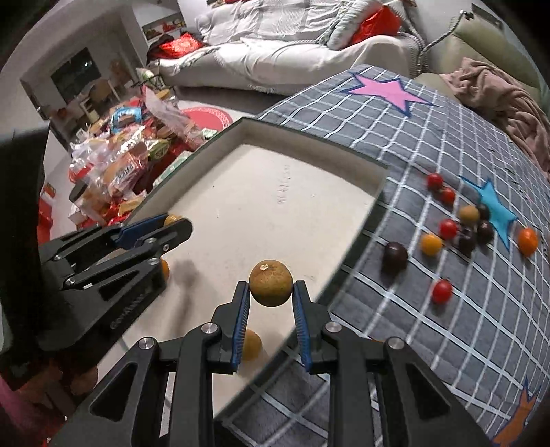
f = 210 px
### quick depth q: does the brownish-yellow round fruit at (271, 280) need to go farther from the cam or closer to the cam to get to the grey checked cloth at (430, 144)?
farther

### Toward the brownish-yellow round fruit at (271, 280): must the grey checked cloth at (430, 144) shift left or right in the frame?
left

### Image-space vertical direction needed to move the grey checked cloth at (430, 144) onto the brownish-yellow round fruit at (271, 280): up or down?
down

### Is the brownish-yellow round fruit at (271, 280) narrow enough to fit in the gripper, which opens to 0.04 m?
yes

